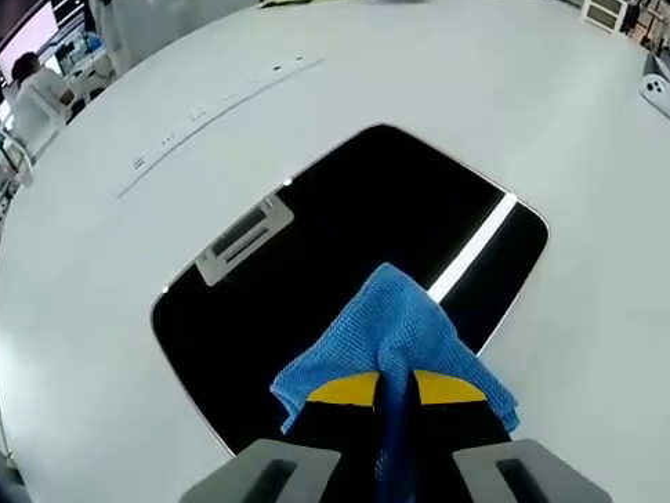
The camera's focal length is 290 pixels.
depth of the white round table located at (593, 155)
0.188 m
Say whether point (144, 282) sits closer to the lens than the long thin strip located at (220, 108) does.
yep
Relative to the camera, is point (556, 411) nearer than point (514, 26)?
yep
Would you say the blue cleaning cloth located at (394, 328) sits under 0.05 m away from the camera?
nope
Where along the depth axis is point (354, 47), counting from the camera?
0.323 m
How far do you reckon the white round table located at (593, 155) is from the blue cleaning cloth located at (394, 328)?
0.264 m
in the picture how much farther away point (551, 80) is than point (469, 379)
0.153 m
